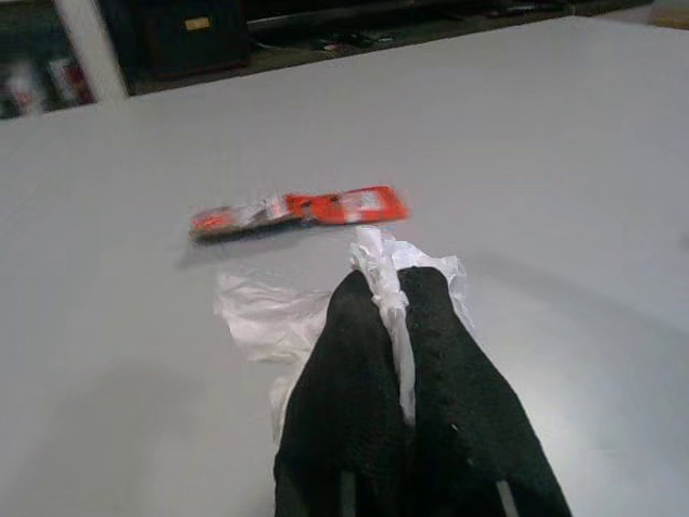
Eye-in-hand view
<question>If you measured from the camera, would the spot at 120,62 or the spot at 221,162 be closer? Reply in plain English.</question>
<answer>Of the spot at 120,62 and the spot at 221,162, the lower depth value goes to the spot at 221,162.</answer>
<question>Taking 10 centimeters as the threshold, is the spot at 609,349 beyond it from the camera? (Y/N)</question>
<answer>Y</answer>
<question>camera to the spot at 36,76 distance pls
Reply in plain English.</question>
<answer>The spot at 36,76 has a depth from the camera of 90.2 centimeters.</answer>
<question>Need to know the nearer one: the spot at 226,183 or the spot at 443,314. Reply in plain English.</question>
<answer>Of the spot at 226,183 and the spot at 443,314, the camera is closer to the spot at 443,314.</answer>
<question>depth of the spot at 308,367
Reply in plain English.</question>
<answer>The spot at 308,367 has a depth from the camera of 6.6 centimeters.</answer>
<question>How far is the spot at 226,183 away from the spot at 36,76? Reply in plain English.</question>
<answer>distance from the spot at 226,183 to the spot at 36,76 is roughly 81.0 centimeters</answer>
